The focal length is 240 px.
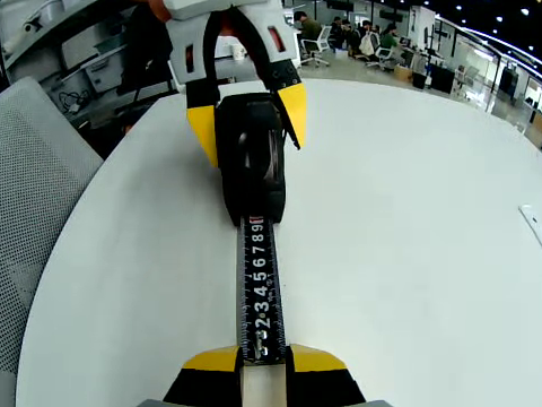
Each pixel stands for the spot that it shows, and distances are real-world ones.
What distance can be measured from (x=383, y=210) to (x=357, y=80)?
12.688 ft

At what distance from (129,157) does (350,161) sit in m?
0.281

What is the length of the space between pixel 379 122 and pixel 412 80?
178.48 inches

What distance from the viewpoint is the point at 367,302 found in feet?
0.442

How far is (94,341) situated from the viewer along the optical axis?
0.111 m

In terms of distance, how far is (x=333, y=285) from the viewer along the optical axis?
0.475ft

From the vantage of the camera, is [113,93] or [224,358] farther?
[113,93]

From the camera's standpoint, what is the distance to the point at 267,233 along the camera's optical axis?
0.521 feet

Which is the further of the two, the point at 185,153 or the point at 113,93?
the point at 113,93

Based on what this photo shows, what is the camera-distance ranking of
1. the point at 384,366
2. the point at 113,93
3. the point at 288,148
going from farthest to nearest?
1. the point at 113,93
2. the point at 288,148
3. the point at 384,366

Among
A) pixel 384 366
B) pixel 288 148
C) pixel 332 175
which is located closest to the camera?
pixel 384 366

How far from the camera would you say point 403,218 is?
7.28 inches

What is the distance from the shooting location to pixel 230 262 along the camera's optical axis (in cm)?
16.1

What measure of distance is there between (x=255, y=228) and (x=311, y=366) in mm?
99

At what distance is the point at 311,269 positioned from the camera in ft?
0.506

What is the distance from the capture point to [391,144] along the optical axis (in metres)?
0.279

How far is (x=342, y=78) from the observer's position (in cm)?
330.5

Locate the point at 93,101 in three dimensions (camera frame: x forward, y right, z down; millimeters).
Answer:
(1006, -995, -632)

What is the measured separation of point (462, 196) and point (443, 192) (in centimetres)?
3.1

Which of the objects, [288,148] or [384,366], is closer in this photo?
[384,366]

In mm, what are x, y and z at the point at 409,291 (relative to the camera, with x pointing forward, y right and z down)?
(137, 96, 57)

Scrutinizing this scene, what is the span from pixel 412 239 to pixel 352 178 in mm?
84

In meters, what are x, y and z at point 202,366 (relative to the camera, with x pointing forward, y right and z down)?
(0.073, -0.026, 0.062)
